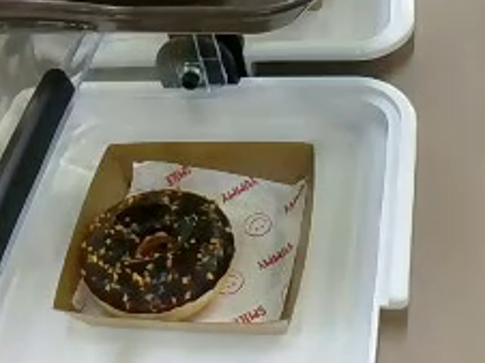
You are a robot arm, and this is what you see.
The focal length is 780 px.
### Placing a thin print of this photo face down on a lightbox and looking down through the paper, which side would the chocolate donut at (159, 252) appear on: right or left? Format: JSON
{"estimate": "right"}

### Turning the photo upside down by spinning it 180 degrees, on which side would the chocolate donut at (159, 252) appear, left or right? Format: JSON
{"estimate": "right"}

